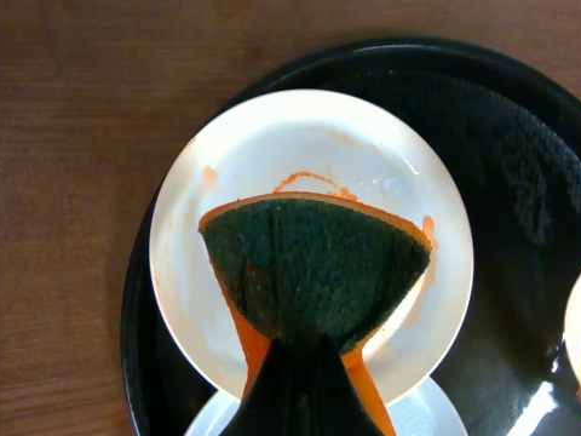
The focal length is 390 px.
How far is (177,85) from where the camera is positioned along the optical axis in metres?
0.256

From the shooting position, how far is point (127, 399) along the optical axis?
22.1 centimetres

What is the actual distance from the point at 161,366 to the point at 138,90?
0.564 ft

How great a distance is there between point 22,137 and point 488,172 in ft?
1.000

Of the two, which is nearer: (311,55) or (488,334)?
(311,55)

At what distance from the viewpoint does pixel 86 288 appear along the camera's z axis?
244 mm

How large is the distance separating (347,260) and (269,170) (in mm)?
156

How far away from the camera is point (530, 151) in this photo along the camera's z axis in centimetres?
27.4

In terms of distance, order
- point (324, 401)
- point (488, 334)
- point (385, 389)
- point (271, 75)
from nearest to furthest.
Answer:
point (324, 401), point (385, 389), point (271, 75), point (488, 334)

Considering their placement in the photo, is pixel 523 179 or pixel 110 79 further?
pixel 523 179

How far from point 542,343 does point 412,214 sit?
137mm

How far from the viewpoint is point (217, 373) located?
199mm

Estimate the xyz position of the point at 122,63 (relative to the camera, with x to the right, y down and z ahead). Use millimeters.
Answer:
(-107, -98, 253)

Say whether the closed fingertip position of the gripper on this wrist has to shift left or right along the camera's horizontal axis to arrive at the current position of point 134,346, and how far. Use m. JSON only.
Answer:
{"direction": "left", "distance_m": 0.090}

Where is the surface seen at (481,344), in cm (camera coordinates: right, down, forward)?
(13.1, 8.7, 26.4)

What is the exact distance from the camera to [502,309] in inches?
10.51

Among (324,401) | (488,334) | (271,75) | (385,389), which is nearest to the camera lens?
(324,401)

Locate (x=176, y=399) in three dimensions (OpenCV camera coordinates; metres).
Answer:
(-0.069, 0.110, 0.239)

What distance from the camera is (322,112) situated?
23.9cm

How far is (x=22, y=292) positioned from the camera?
9.44 inches

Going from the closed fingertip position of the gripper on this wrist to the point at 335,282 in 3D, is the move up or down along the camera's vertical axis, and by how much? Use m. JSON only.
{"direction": "up", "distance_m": 0.019}

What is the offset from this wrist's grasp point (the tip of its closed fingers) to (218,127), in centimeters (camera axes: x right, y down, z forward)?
(-4.3, -8.5, 12.8)

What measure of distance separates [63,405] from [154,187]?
0.142 m

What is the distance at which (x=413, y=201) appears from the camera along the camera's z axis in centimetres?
24.9

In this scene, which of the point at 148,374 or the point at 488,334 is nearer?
the point at 148,374

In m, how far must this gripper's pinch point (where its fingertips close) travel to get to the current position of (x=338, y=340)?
0.012

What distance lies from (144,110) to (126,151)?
0.094 ft
